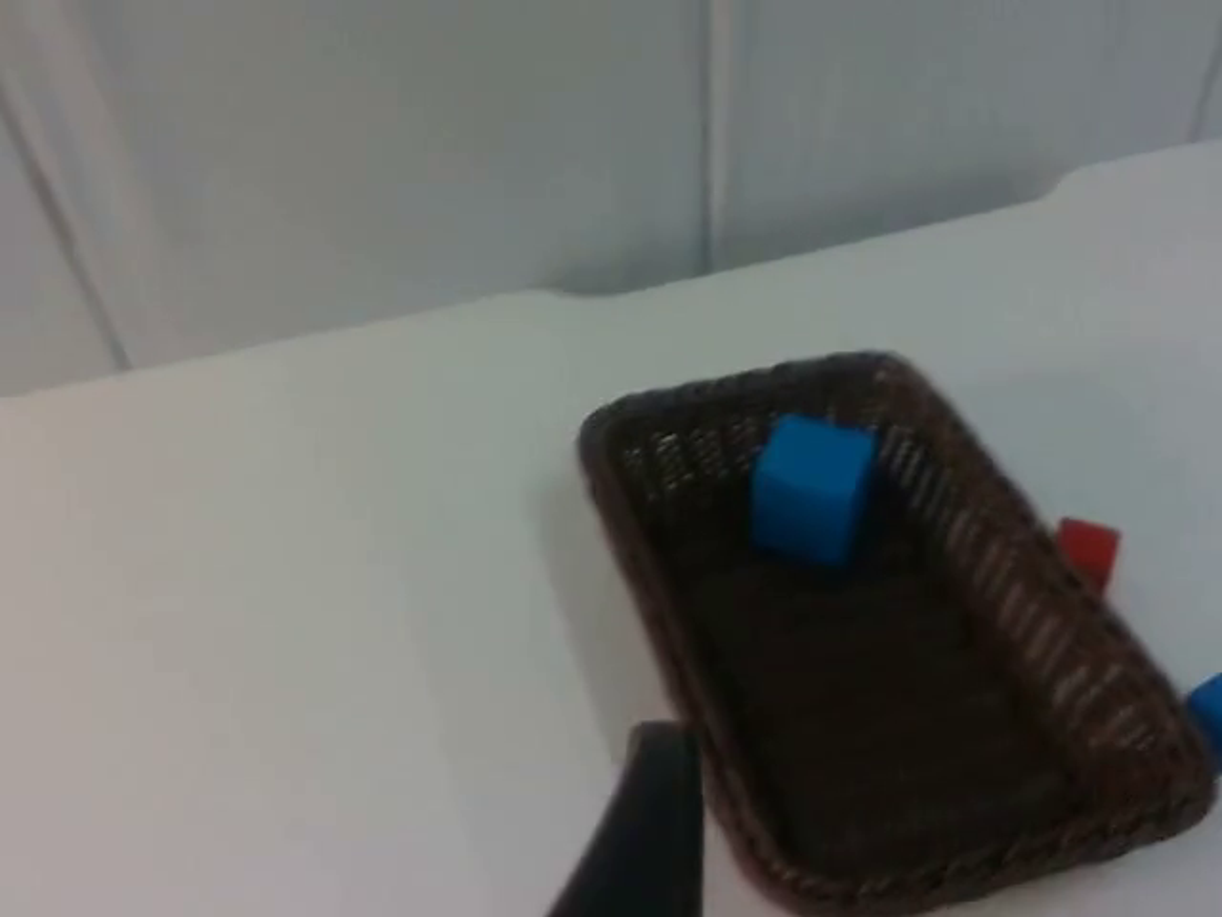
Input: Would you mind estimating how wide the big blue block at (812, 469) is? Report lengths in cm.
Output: 5 cm
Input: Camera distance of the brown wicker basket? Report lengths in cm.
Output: 53 cm
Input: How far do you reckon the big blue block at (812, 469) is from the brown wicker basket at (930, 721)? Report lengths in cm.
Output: 13 cm
